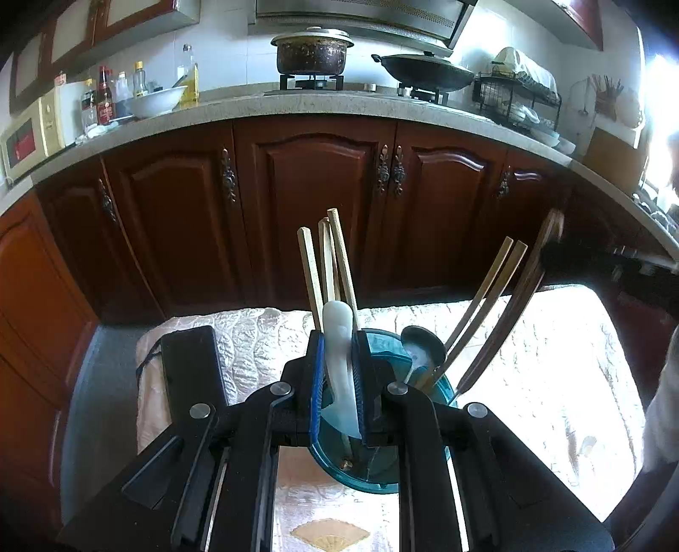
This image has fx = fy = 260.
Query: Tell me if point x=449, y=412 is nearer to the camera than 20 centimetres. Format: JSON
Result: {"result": true}
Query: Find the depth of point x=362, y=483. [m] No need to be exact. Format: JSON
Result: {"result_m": 0.13}
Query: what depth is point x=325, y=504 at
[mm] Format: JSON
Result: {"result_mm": 192}
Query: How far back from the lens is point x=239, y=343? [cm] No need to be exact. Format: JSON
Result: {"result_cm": 28}
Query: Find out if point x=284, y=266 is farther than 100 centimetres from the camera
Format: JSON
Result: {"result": false}
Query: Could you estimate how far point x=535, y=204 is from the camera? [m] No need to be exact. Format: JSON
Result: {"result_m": 0.79}
